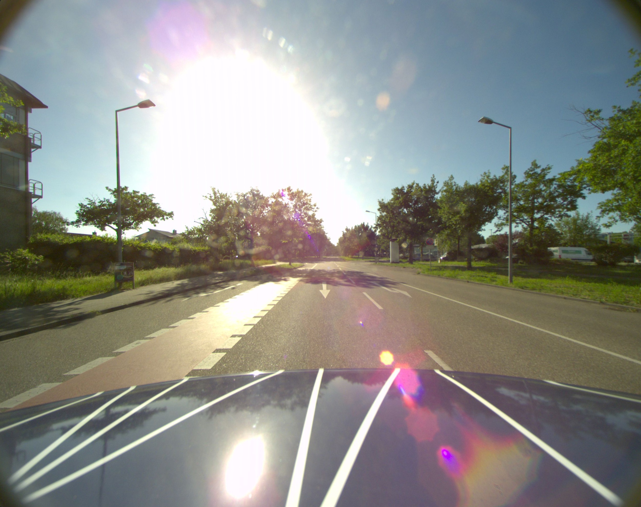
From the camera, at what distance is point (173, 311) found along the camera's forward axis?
7.35 meters

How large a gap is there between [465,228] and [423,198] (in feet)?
32.0

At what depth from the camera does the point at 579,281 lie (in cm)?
1152

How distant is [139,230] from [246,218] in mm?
26371

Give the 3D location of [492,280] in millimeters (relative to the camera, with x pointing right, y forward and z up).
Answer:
(10262, 13513, -1450)

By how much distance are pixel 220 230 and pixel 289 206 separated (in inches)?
369

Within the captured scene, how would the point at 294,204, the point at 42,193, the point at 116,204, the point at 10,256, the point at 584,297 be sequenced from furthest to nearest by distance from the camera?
the point at 294,204 → the point at 42,193 → the point at 10,256 → the point at 116,204 → the point at 584,297

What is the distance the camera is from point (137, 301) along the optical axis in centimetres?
854

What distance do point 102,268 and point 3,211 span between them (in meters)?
6.67

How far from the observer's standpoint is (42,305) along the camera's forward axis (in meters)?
7.59

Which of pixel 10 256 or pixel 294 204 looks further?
pixel 294 204

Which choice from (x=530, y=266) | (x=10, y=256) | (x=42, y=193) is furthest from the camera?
(x=530, y=266)

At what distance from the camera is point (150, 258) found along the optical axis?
1795 cm

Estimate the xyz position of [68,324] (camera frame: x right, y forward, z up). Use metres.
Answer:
(-6.54, 5.80, -1.75)

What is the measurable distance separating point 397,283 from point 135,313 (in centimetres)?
1233

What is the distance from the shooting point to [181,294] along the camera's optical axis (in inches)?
407

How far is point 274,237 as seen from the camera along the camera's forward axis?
27.9 meters

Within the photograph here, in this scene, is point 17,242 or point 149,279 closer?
point 149,279

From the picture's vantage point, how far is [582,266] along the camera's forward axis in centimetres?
1880

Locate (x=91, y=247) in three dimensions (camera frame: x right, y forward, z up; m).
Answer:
(-15.27, 14.91, 0.56)

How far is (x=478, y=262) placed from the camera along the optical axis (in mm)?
30499

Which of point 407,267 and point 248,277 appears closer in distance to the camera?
point 248,277

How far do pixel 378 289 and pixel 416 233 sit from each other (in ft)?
58.3
